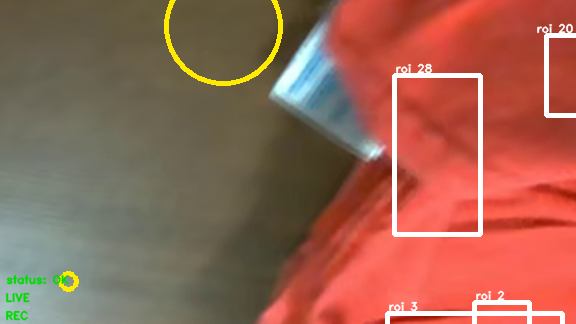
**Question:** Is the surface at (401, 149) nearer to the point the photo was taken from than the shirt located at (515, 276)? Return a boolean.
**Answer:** True

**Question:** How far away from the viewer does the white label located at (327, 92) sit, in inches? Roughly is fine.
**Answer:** 7 in

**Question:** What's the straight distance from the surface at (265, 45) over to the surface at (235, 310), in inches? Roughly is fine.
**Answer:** 4 in

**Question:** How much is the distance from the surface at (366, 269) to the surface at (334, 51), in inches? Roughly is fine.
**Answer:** 3 in

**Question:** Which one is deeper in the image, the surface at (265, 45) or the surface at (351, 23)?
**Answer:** The surface at (265, 45)

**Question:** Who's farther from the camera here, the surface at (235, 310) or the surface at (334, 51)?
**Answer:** The surface at (235, 310)

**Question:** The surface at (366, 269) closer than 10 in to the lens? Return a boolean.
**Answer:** True

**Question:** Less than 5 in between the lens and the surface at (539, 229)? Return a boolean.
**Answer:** False

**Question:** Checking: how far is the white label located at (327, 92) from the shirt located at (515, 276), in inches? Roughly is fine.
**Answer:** 4 in

